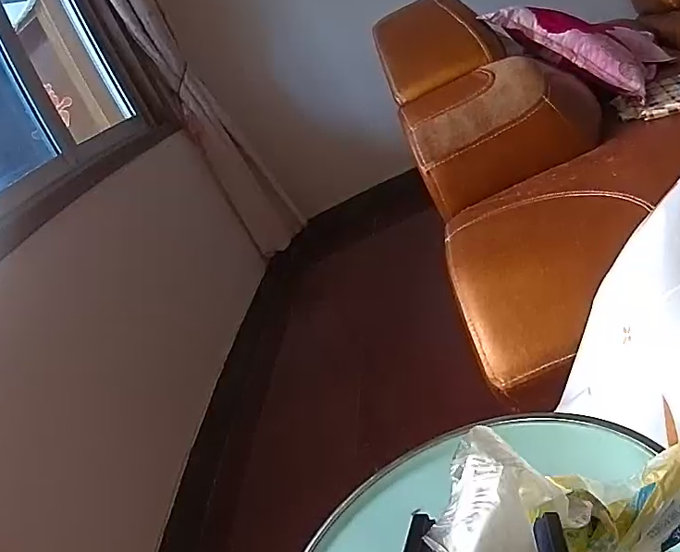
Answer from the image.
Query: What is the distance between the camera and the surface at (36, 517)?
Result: 3.2 ft.
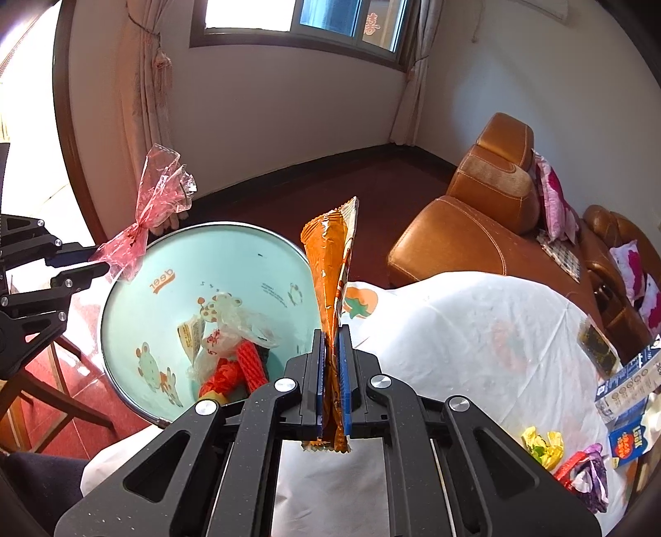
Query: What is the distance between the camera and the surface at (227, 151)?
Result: 3.6 ft.
